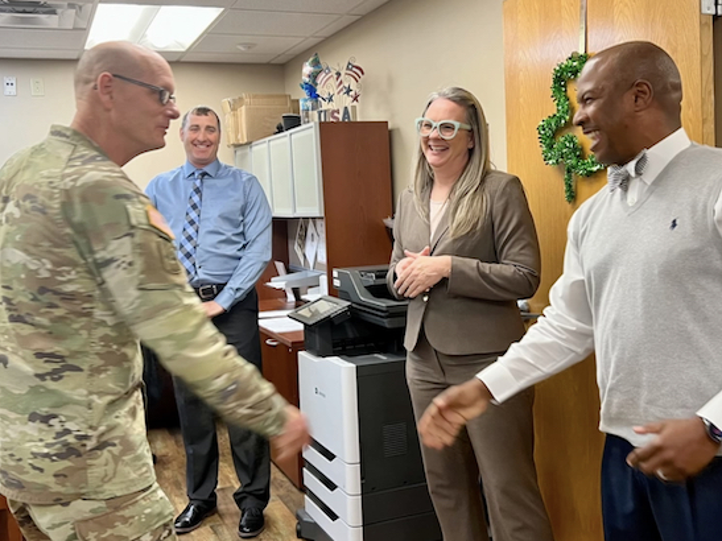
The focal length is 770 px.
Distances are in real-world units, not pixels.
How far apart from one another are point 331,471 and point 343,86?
97.5 inches

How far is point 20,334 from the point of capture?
137 centimetres

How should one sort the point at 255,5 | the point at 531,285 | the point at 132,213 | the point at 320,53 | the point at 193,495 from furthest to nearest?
the point at 320,53
the point at 255,5
the point at 193,495
the point at 531,285
the point at 132,213

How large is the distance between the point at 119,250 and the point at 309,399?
5.68ft

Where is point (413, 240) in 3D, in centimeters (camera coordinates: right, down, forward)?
(16, -9, 237)

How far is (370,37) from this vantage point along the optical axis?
15.1 feet

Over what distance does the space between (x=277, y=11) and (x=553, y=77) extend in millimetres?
2536

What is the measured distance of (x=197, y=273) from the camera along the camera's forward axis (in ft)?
10.5

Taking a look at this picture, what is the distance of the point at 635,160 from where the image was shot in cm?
148

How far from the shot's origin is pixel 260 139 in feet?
17.6

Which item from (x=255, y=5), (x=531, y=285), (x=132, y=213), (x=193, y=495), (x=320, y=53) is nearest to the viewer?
(x=132, y=213)

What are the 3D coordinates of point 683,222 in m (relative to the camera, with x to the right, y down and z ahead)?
(0.58, -0.09, 1.38)

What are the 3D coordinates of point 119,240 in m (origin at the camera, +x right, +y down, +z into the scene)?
(-0.42, -0.05, 1.33)

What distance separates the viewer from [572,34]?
2.20m

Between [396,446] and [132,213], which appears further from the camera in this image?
[396,446]

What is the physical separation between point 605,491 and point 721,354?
1.39 feet

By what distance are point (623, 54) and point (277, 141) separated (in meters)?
3.57

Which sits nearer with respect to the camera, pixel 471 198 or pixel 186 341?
pixel 186 341

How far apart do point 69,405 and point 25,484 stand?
0.55ft

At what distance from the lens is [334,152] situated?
425 cm

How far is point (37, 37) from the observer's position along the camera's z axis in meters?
4.84

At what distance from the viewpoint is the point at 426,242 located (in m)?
2.33
